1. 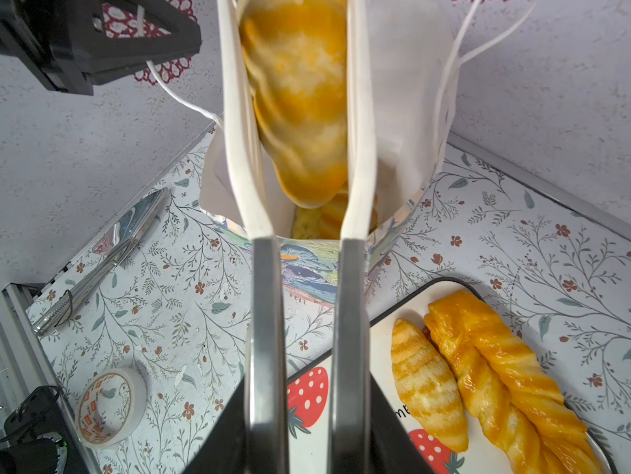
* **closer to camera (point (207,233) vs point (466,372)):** Point (466,372)
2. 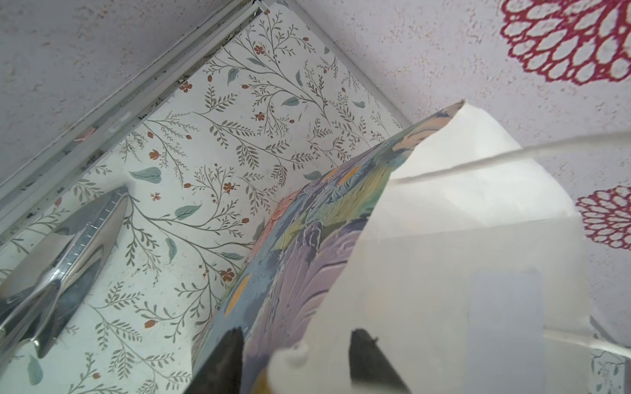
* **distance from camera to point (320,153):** 40.8 centimetres
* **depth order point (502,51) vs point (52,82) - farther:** Point (502,51)
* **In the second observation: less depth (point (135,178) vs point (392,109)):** Point (135,178)
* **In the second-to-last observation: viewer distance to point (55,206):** 48.3 centimetres
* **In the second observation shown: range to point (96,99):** 31.5 centimetres
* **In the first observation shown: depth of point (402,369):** 32.9 centimetres
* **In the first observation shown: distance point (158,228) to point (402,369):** 46.6 centimetres
